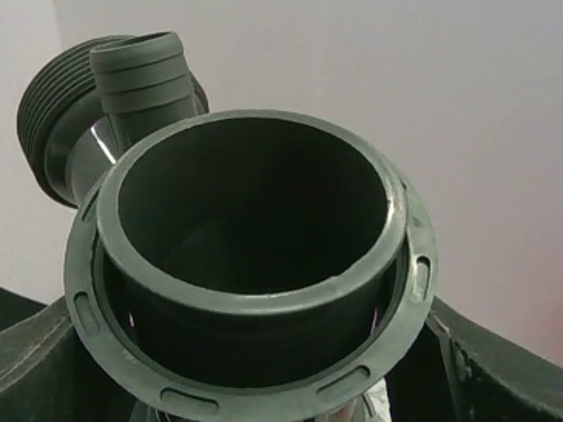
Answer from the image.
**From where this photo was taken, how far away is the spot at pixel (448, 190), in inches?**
29.1in

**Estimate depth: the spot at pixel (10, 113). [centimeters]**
78.7cm

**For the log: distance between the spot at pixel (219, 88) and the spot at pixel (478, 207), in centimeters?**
35.9cm

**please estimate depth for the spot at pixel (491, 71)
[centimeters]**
66.6cm

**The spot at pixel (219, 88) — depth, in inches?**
31.3in

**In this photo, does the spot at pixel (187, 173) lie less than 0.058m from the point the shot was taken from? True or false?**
false

